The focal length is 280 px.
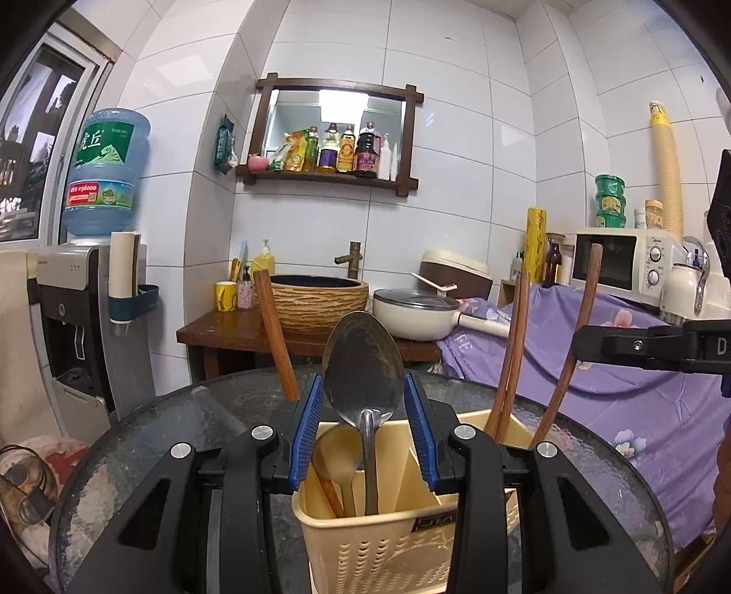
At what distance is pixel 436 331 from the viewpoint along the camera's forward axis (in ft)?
2.665

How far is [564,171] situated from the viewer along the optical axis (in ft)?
3.230

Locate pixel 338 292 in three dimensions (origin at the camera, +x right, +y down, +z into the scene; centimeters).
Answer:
(-7.5, -4.2, 78.5)

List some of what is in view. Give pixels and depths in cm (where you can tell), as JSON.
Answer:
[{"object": "white pot", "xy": [411, 315], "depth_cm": 79.2}, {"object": "metal spoon", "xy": [362, 360], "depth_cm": 12.4}, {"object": "water dispenser", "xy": [73, 320]}, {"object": "beige slotted utensil caddy", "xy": [365, 548], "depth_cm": 9.1}, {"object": "wooden ladle", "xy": [336, 449], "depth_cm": 14.5}, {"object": "wooden handle", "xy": [273, 329], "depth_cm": 13.0}]

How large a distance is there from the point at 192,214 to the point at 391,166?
809 mm

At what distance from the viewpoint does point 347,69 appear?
99.6cm

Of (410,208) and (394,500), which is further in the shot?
(410,208)

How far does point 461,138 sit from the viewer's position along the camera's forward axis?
113.0 centimetres

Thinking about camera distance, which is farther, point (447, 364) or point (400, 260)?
point (400, 260)

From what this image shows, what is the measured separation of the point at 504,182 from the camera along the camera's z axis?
1.197 m

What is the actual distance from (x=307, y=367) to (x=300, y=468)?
0.531 metres

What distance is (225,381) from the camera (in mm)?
474

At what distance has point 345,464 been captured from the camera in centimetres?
14.7

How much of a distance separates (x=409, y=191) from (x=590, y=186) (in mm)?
855

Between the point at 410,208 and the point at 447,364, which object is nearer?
the point at 447,364

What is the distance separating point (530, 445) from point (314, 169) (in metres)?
1.137

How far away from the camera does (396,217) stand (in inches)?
46.24

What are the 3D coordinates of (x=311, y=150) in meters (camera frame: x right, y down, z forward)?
(-0.217, -0.639, 1.004)
